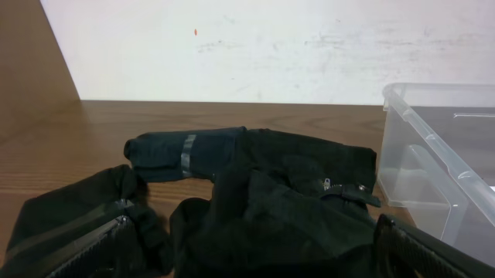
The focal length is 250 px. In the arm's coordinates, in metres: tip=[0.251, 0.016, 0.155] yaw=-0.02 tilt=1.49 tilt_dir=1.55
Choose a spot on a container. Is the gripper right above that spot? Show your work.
Container: at (447, 190)
Where the gripper would land: below the image
Offset right in the image ≈ 0.157 m
Offset up in the image ≈ 0.085 m
Image right, in the arm's axes = (cos(yaw), sin(yaw)) = (cos(-0.02), sin(-0.02)) = (1.000, -0.020)
Image up, in the arm's axes = (-sin(yaw), cos(yaw)) = (0.020, 1.000)
Move = offset right × image right + offset up × image up = 0.157 × (1.000, -0.020) + 0.085 × (0.020, 1.000) = (0.159, 0.082) m
Goal = tip + move = (0.251, 0.016) + (0.159, 0.082) = (0.410, 0.098) m
Distance to move = √(0.159² + 0.082²) = 0.179 m
Lined up (within 0.02 m)? 0.179 ≥ 0.02, so no
